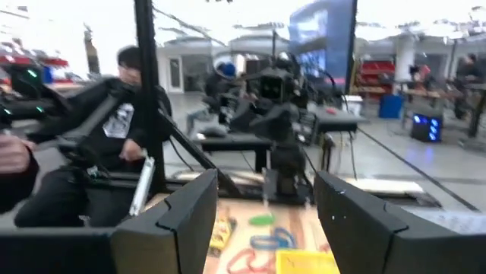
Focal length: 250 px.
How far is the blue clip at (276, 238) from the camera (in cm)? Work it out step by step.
Physical size ≈ 9.3 cm
Opposite edges: (249, 241), (293, 237)
Size in pixels = √((293 - 249)² + (241 - 237)²) = 44 px
Depth = focal length × physical size / size in pixels = 250 × 9.3 / 44 = 52.8 cm
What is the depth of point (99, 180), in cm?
73.3
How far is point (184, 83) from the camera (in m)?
4.34
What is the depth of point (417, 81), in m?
4.72
